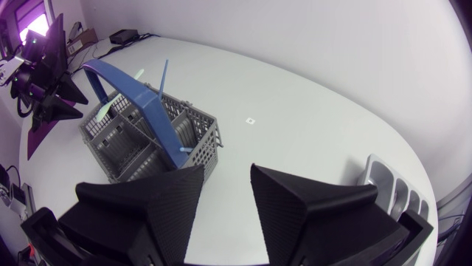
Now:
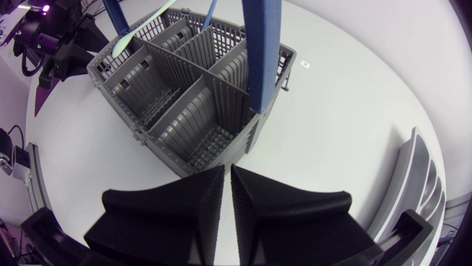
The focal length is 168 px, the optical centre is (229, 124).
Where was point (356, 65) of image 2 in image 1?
[305, 108]
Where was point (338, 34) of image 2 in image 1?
[289, 79]
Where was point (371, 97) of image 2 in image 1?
[319, 137]
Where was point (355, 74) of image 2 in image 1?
[302, 117]
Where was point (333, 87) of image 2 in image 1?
[276, 137]
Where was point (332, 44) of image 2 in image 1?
[280, 93]
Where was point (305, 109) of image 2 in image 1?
[245, 163]
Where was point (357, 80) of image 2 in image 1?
[304, 123]
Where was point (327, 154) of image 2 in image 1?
hidden
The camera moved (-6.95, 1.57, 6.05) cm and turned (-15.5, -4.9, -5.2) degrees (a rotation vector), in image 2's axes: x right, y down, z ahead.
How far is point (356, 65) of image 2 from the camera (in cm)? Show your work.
Same point in image 1: (305, 108)
Lens distortion: too large to triangulate
Depth by eye ≈ 29.9 cm
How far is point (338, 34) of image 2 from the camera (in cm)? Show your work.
Same point in image 1: (289, 79)
Lens distortion: too large to triangulate
Depth by eye ≈ 35.1 cm
